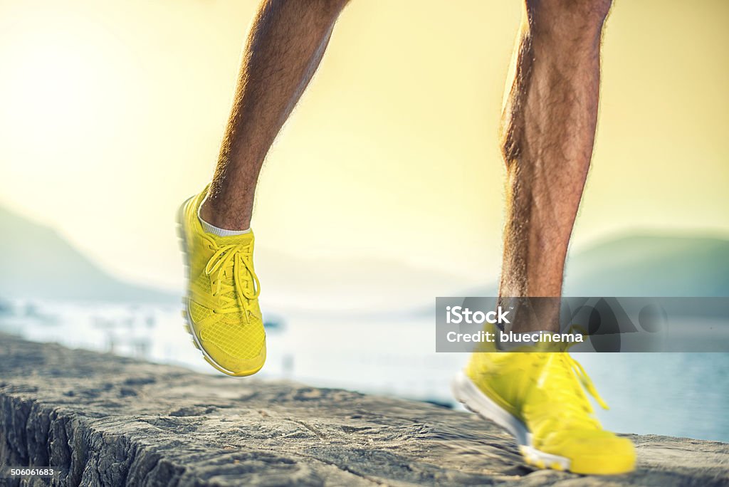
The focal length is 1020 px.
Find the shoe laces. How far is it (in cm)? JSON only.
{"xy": [570, 386], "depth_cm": 123.8}
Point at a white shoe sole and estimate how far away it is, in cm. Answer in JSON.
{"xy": [187, 297], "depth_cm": 144.1}
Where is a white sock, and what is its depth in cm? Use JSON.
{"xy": [218, 230], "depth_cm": 140.9}
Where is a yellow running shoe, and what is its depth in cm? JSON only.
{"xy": [221, 295], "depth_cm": 142.3}
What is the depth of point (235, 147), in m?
1.36
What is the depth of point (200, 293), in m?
1.43
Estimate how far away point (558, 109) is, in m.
1.27
